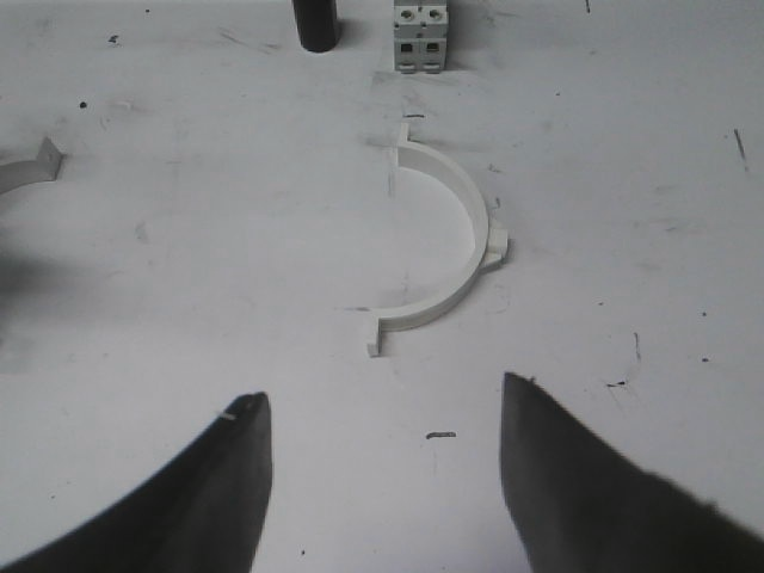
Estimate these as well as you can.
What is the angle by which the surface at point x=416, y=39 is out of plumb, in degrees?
1

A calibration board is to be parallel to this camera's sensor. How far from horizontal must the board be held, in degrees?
25

